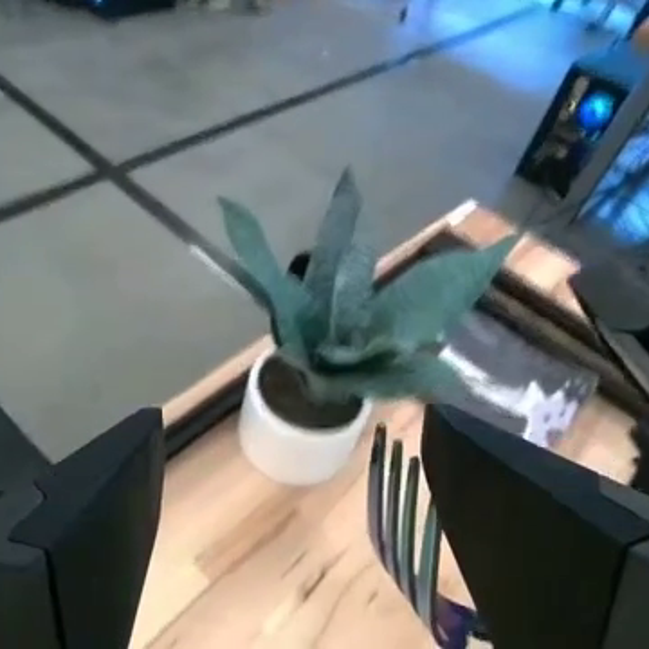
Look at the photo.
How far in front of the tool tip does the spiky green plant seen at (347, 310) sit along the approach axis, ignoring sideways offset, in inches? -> Roughly 11.2 in.
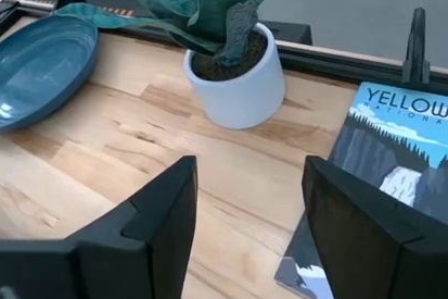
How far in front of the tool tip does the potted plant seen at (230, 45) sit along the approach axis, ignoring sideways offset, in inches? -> Roughly 8.7 in.
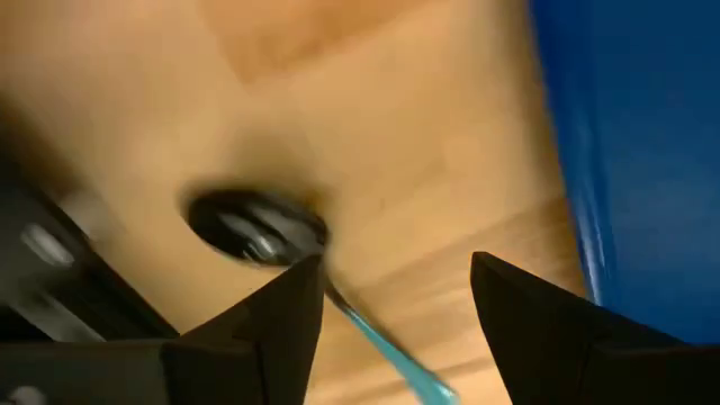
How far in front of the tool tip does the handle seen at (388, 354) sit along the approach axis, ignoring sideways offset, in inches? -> Roughly 2.9 in.
